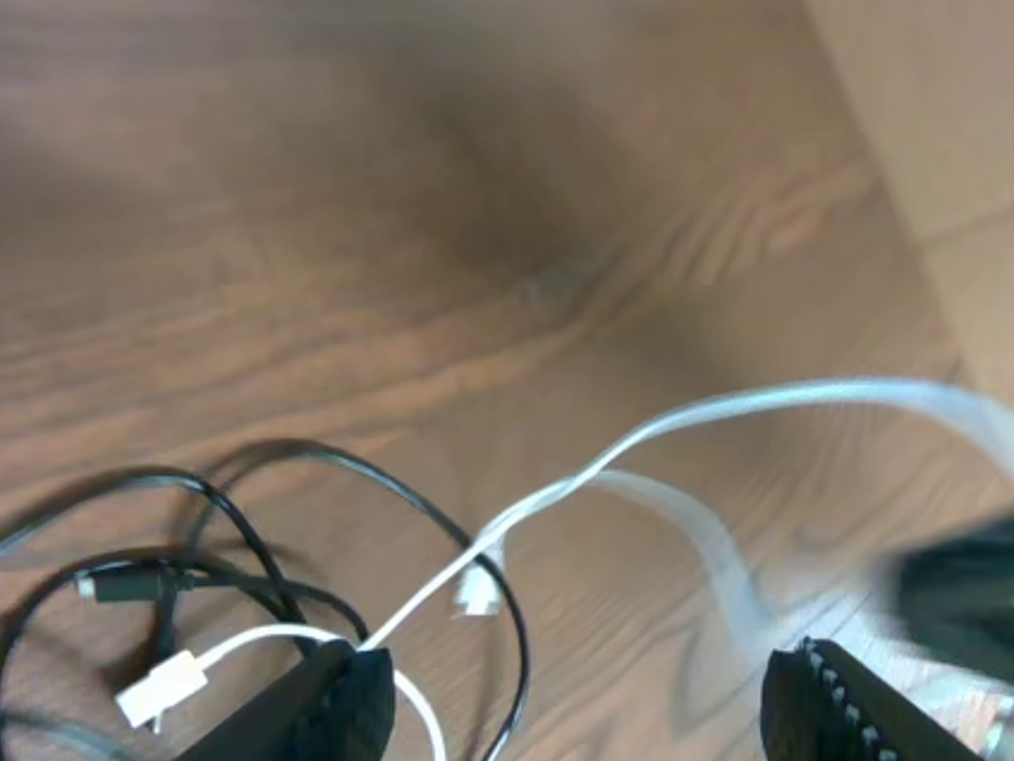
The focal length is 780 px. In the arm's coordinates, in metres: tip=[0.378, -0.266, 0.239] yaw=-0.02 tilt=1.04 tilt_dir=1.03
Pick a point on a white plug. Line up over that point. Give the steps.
White plug: pixel (175, 680)
Where the gripper would land: (123, 705)
Gap right in the image ≈ 0.016 m
Gap up in the image ≈ 0.009 m
Image right, in the arm's axes = (cos(yaw), sin(yaw)) = (cos(-0.02), sin(-0.02)) = (1.000, -0.020)
Image up, in the arm's axes = (-sin(yaw), cos(yaw)) = (0.020, 1.000)
Move = gap right × image right + gap up × image up = 0.016 × (1.000, -0.020) + 0.009 × (0.020, 1.000) = (0.016, 0.009) m
Target = tip + move = (0.378, -0.266) + (0.016, 0.009) = (0.394, -0.257) m
Length of the move = √(0.016² + 0.009²) = 0.018 m
Lined up before the move (within 0.02 m)? 0.018 < 0.02, so yes
